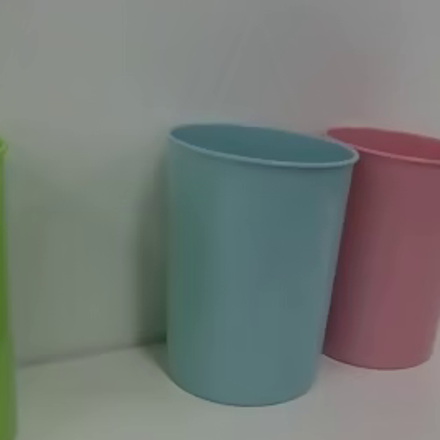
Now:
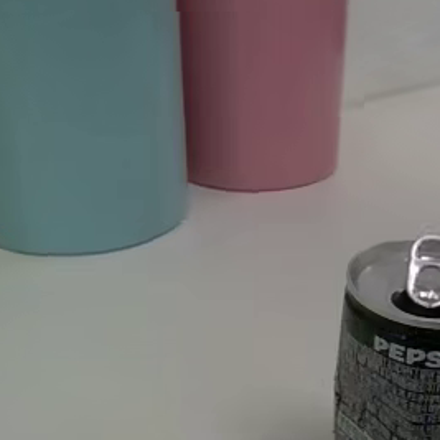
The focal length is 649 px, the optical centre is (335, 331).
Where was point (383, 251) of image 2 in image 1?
out of view
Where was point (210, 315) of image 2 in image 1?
out of view
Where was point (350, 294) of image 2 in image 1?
out of view
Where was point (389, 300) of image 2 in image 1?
out of view
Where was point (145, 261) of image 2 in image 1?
[285, 418]
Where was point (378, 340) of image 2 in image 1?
out of view
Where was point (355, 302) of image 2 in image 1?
out of view
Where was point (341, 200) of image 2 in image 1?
[433, 385]
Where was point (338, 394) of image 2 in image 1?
out of view
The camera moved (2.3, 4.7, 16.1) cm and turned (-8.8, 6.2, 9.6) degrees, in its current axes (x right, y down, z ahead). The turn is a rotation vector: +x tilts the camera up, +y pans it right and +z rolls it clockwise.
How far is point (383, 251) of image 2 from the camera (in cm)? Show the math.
In image 1: out of view, so can't triangulate
Estimated depth ~ 21.1 cm
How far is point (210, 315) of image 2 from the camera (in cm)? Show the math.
In image 1: out of view, so can't triangulate
Estimated depth ~ 37.3 cm
